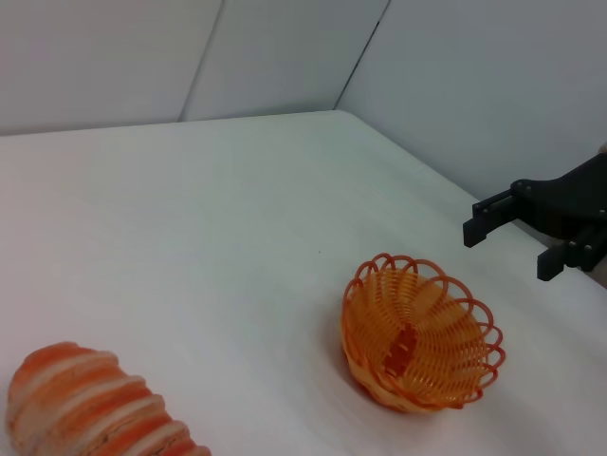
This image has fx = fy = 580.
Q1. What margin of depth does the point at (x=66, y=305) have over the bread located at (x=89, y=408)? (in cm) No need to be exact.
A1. 11 cm

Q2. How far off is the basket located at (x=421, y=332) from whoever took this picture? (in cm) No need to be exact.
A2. 46 cm

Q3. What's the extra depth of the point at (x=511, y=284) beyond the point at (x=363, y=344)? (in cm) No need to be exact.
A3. 24 cm

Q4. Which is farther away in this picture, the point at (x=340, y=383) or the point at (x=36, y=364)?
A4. the point at (x=340, y=383)

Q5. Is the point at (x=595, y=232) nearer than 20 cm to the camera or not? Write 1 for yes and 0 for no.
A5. 0

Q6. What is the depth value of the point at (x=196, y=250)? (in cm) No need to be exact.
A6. 45 cm

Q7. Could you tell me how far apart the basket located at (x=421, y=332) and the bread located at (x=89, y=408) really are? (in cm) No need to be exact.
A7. 28 cm

